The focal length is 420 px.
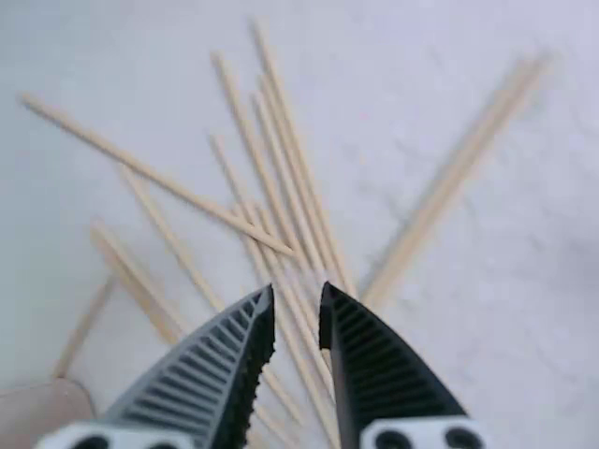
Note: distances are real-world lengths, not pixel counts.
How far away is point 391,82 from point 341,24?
37 mm

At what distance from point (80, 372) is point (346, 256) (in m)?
0.178

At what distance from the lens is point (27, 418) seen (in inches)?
9.21

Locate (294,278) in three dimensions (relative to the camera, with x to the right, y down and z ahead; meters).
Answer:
(0.002, 0.032, 0.234)

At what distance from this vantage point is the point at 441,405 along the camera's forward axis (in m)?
0.086

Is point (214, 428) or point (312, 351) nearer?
point (214, 428)

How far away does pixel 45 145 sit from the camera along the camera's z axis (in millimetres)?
230

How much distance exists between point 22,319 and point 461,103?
0.273 metres

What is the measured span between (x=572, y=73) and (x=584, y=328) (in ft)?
0.421

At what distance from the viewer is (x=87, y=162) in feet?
0.753

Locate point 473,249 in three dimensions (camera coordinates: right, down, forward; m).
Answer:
(0.093, 0.015, 0.218)

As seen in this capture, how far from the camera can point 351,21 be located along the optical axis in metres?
0.203

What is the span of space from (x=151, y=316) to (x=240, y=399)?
17.0 cm

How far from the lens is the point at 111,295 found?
0.817 feet

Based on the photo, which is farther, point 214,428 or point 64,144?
point 64,144

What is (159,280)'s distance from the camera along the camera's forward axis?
24.3 cm

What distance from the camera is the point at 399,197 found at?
8.57 inches

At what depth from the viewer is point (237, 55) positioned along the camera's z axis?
0.211 meters

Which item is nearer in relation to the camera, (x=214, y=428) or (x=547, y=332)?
(x=214, y=428)

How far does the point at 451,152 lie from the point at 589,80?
0.067 metres

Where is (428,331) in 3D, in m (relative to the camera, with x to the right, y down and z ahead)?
(0.074, 0.060, 0.231)
